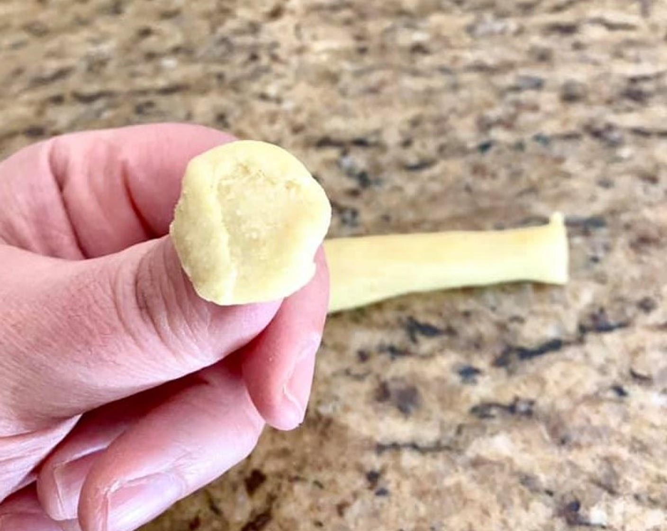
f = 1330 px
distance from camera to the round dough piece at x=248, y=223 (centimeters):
20.3
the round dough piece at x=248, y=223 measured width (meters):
0.025
